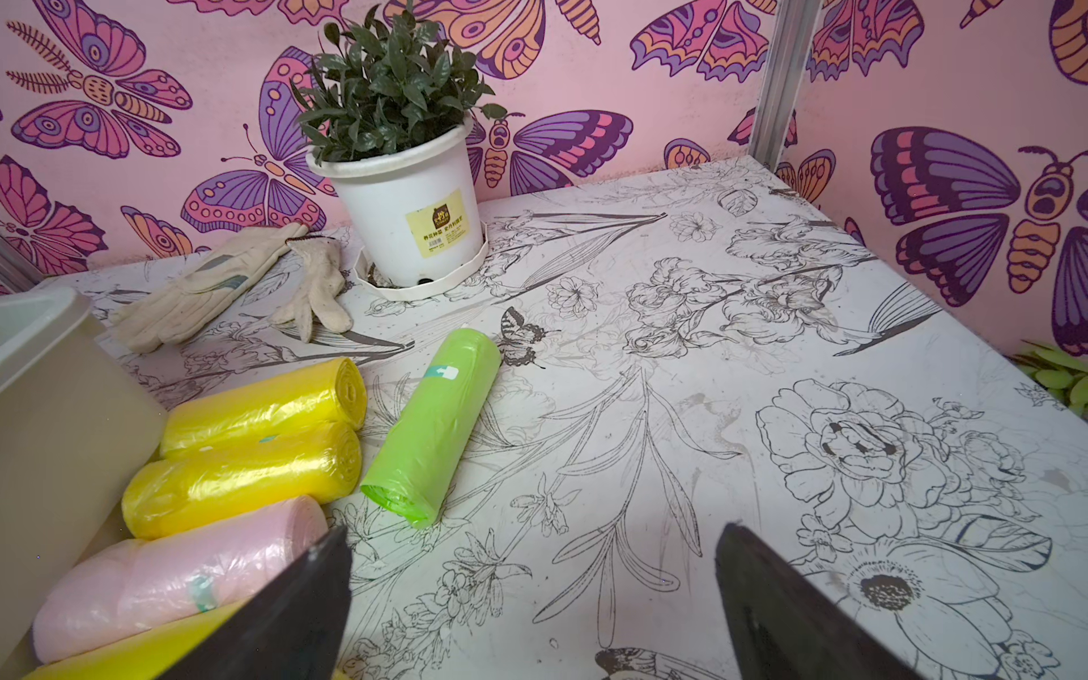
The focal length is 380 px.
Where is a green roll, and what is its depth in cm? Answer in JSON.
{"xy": [406, 483], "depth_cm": 22.5}
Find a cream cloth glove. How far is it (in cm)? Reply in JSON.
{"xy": [164, 317], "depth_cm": 45.6}
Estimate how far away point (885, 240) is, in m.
0.420
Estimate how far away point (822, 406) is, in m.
0.270
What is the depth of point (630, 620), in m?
0.201
